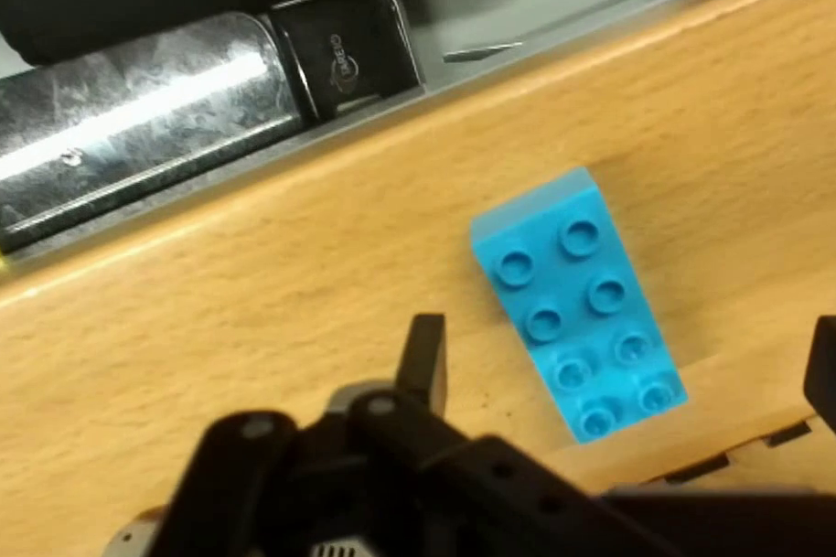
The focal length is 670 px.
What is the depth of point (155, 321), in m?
0.20
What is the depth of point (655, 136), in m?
0.18
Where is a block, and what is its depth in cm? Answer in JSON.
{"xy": [573, 306], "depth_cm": 17.8}
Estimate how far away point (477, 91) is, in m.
0.18
